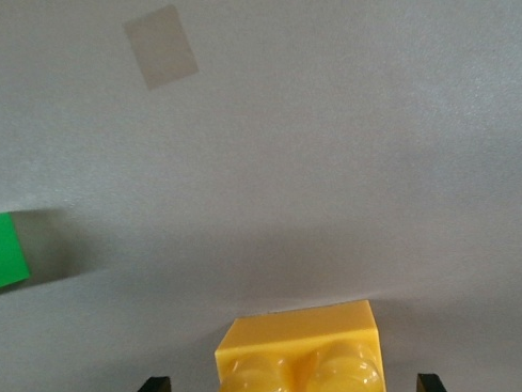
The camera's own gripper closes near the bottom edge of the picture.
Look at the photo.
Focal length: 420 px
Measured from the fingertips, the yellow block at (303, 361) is 1.5 cm away.
